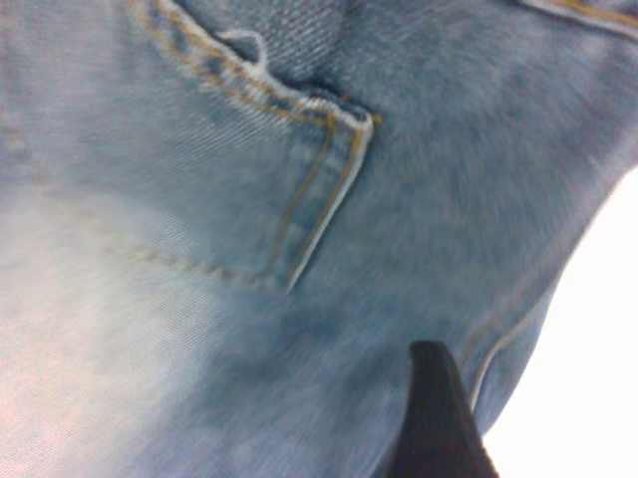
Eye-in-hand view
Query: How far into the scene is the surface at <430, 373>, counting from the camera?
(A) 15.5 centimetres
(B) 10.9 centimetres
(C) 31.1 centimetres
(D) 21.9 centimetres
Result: B
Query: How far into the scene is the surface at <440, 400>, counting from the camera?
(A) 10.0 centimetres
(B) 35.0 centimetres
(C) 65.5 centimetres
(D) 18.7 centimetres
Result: A
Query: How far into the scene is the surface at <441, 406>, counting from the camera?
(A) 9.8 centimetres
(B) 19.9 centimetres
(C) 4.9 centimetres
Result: A
